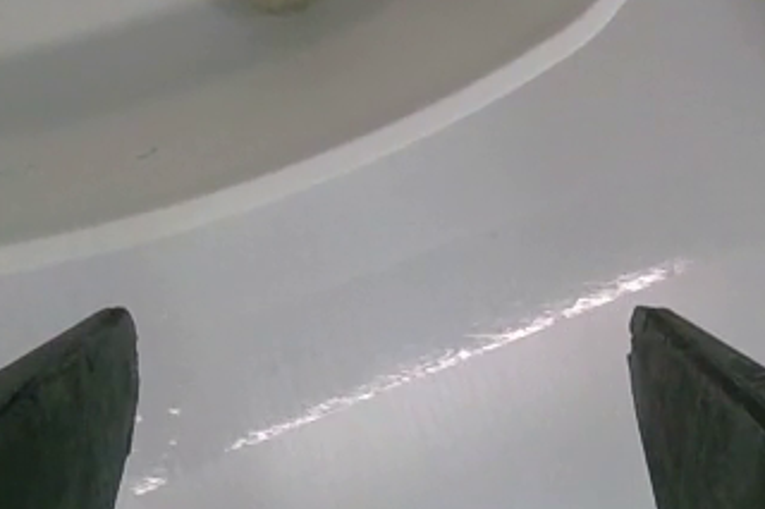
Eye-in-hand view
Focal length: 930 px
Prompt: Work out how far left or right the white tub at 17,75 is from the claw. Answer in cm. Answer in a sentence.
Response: The side offset from the fingertips to the white tub at 17,75 works out to 12.0 centimetres left.

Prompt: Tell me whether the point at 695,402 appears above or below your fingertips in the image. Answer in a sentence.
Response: The point at 695,402 appears below the fingertips in the image.

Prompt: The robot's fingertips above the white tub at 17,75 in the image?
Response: No.

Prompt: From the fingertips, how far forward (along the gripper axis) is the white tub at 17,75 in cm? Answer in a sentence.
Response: The remaining forward travel before the fingers are even with the white tub at 17,75 is 14.8 centimetres.

